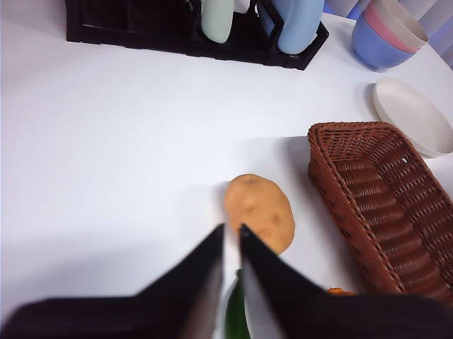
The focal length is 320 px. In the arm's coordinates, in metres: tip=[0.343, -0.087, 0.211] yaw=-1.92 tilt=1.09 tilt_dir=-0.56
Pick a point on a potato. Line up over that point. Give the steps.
Potato: at (260, 212)
Spot straight below the gripper: (231, 234)
Gap right in the image ~ 0.081 m
Gap up in the image ~ 0.105 m
Image right, in the arm's axes = (cos(yaw), sin(yaw)) = (cos(-1.92), sin(-1.92)) = (-0.342, -0.940)
Image up, in the arm's axes = (-sin(yaw), cos(yaw)) = (0.940, -0.342)
Move = gap right * image right + gap up * image up = 0.081 * (-0.342, -0.940) + 0.105 * (0.940, -0.342) = (0.071, -0.112) m
Target = tip + move = (0.343, -0.087) + (0.071, -0.112) = (0.414, -0.199) m
Distance to move = sqrt(0.071**2 + (-0.112)**2) = 0.133 m
Lined up to begin with (within 0.02 m)? 0.133 >= 0.02, so no
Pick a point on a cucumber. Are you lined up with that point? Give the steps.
Cucumber: at (236, 313)
Spot straight below the gripper: (231, 234)
Gap right in the image ~ 0.074 m
Gap up in the image ~ 0.023 m, after correcting for the viewing angle (in raw pixels, the point is below the landing spot)
Image right, in the arm's axes = (cos(yaw), sin(yaw)) = (cos(-1.92), sin(-1.92)) = (-0.342, -0.940)
Image up, in the arm's axes = (-sin(yaw), cos(yaw)) = (0.940, -0.342)
Move = gap right * image right + gap up * image up = 0.074 * (-0.342, -0.940) + 0.023 * (0.940, -0.342) = (-0.004, -0.077) m
Target = tip + move = (0.343, -0.087) + (-0.004, -0.077) = (0.339, -0.164) m
Distance to move = sqrt((-0.004)**2 + (-0.077)**2) = 0.077 m
Lined up (within 0.02 m)? 0.077 >= 0.02, so no
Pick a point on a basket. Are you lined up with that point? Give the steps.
Basket: at (386, 204)
Spot straight below the gripper: (231, 234)
Gap right in the image ~ 0.289 m
Gap up in the image ~ 0.183 m
Image right, in the arm's axes = (cos(yaw), sin(yaw)) = (cos(-1.92), sin(-1.92)) = (-0.342, -0.940)
Image up, in the arm's axes = (-sin(yaw), cos(yaw)) = (0.940, -0.342)
Move = gap right * image right + gap up * image up = 0.289 * (-0.342, -0.940) + 0.183 * (0.940, -0.342) = (0.073, -0.334) m
Target = tip + move = (0.343, -0.087) + (0.073, -0.334) = (0.416, -0.421) m
Distance to move = sqrt(0.073**2 + (-0.334)**2) = 0.342 m
Lined up (within 0.02 m)? 0.342 >= 0.02, so no
